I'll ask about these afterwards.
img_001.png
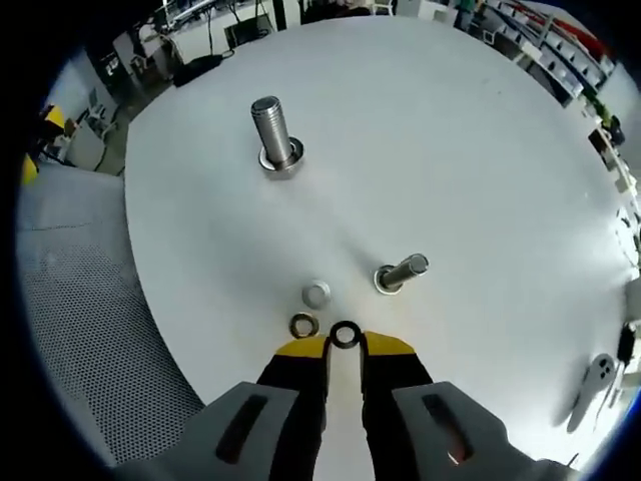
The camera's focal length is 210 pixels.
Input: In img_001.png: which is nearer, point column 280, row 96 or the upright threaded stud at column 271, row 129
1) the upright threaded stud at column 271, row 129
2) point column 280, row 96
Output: 1)
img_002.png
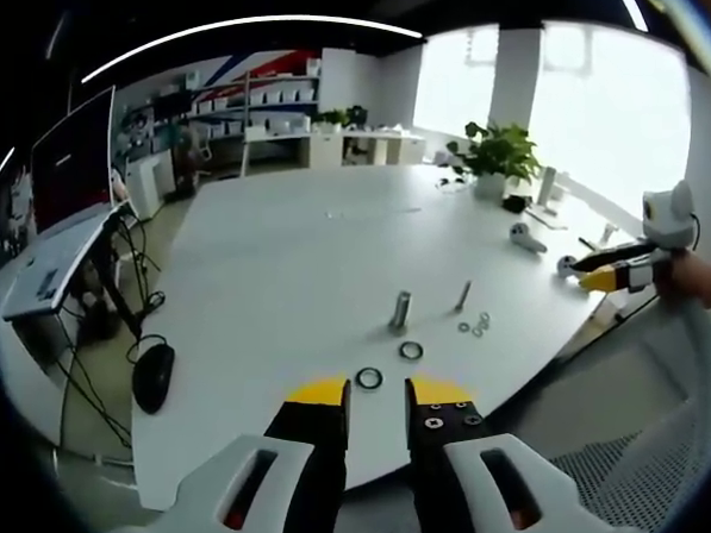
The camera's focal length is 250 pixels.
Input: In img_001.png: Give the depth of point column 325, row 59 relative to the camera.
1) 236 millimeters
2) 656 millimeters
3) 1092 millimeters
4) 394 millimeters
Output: 1)
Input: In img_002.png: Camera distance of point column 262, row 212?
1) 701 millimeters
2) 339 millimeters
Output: 1)
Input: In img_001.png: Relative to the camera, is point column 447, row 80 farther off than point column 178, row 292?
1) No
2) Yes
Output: 2)
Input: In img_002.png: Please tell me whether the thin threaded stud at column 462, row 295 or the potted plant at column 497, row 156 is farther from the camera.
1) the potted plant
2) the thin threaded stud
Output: 1)
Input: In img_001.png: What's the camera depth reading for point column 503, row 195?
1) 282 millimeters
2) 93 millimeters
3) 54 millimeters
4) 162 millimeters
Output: 4)
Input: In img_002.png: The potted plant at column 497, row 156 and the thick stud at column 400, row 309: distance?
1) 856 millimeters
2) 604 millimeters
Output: 1)
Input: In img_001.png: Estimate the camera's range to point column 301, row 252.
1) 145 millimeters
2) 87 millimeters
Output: 1)
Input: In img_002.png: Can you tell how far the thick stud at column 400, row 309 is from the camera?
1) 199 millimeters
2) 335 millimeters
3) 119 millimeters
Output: 2)
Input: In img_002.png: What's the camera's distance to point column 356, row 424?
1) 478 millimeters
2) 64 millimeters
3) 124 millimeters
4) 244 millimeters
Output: 4)
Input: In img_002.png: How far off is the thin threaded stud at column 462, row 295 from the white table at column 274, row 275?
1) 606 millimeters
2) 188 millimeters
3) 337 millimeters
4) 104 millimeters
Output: 3)
